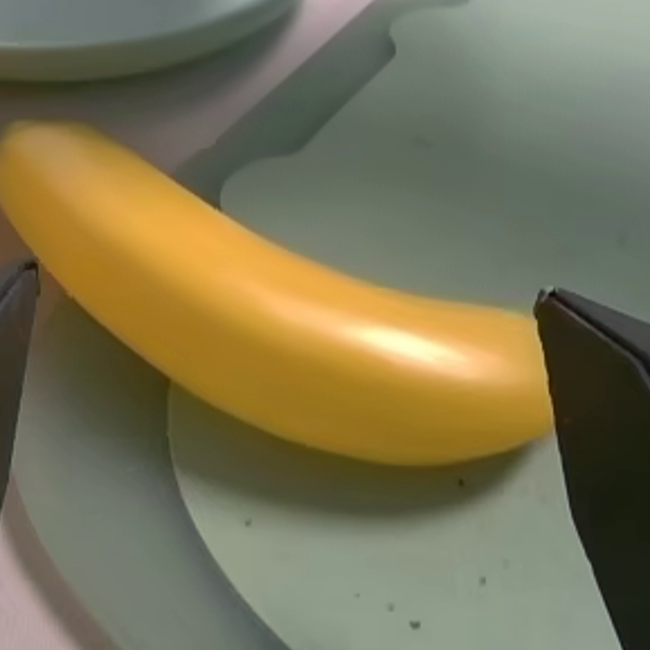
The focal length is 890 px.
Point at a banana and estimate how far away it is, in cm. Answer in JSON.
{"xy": [338, 363], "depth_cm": 16.8}
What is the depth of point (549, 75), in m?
0.28
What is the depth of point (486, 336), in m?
0.17
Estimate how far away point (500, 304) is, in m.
0.21
